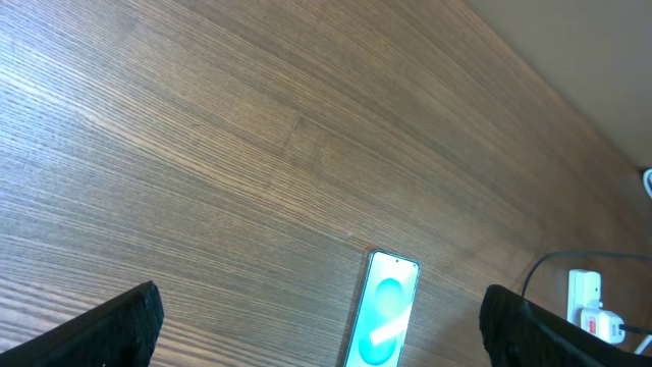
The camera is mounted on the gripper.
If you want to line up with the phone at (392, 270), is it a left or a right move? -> Right.
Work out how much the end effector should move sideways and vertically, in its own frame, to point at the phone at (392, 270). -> 75 millimetres right / 180 millimetres down.
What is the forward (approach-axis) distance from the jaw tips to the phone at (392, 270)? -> Approx. 222 millimetres.
